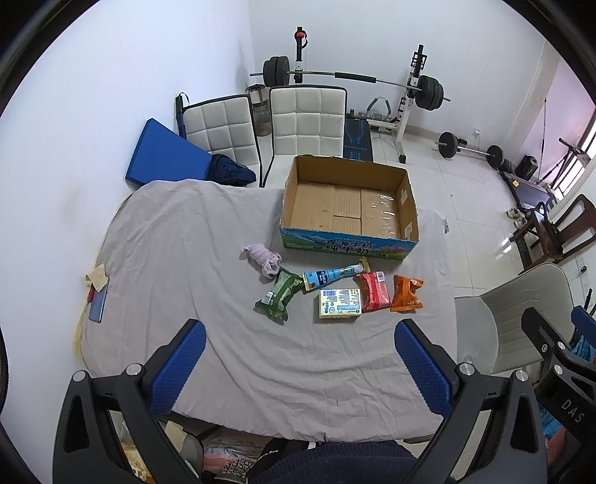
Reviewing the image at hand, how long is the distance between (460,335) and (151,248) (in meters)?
1.137

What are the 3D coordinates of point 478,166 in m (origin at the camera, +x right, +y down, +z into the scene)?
(1.956, -0.921, 1.785)

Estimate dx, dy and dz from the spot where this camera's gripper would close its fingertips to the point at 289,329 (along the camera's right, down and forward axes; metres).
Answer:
(-0.024, 0.140, 0.352)

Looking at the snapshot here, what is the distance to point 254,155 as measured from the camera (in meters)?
1.019

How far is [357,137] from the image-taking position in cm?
159.3

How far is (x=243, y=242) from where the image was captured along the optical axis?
0.580 m

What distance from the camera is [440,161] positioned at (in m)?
1.783

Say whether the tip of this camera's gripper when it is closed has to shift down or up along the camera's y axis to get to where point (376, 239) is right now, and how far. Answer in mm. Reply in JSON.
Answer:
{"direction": "up", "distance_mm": 61}

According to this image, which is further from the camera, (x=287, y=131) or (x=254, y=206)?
(x=287, y=131)

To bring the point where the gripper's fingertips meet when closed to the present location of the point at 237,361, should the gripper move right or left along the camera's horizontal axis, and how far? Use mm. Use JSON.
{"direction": "left", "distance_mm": 138}

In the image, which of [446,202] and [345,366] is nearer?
[345,366]

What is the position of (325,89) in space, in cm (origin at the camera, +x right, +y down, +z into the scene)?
(10.7, -69.8, 79.5)

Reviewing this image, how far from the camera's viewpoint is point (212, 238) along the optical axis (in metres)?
0.583

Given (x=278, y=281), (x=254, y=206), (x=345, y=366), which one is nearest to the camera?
(x=345, y=366)

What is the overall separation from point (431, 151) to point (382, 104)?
2.261ft

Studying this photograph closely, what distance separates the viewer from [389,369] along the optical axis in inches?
17.10

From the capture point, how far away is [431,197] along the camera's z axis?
156.4 centimetres

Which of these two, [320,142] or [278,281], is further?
[320,142]

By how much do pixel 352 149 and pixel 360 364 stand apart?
4.952 feet

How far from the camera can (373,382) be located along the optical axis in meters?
0.422

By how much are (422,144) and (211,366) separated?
2452 mm

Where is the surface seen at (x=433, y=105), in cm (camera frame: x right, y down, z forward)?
(101.0, -110.7, 123.8)

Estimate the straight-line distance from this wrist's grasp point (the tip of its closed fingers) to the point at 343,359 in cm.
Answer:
39.0

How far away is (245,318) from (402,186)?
1.812 feet

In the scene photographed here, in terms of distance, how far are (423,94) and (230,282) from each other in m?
1.806

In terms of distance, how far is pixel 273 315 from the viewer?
19.45 inches

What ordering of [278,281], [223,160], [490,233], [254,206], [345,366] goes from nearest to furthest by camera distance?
[345,366], [278,281], [254,206], [223,160], [490,233]
